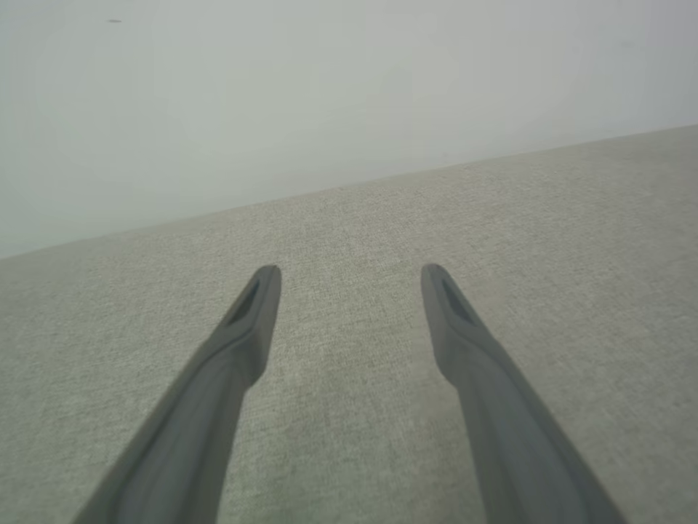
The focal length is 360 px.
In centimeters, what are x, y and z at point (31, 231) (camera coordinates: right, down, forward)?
(-42.4, -4.0, 47.7)

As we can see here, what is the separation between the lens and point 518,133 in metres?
0.515

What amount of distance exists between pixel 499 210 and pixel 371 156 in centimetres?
27.9

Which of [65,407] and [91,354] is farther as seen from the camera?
[91,354]

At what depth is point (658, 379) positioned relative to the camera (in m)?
0.136

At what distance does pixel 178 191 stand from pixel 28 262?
0.204 metres

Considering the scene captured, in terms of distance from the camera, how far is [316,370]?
6.41 inches

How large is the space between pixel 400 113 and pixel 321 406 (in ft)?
1.380

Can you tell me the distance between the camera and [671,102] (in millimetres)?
530

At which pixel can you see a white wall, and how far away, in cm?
(265, 94), 43.0 cm

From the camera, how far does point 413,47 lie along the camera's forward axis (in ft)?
1.398

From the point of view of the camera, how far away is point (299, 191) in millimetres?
508

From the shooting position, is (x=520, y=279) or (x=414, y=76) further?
(x=414, y=76)

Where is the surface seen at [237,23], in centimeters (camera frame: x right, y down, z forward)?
(-12.4, -26.4, 38.5)

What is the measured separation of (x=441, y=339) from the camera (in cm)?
8.3

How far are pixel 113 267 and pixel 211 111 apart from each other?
0.814 ft

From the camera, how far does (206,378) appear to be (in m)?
0.074

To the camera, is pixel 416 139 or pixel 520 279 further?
pixel 416 139
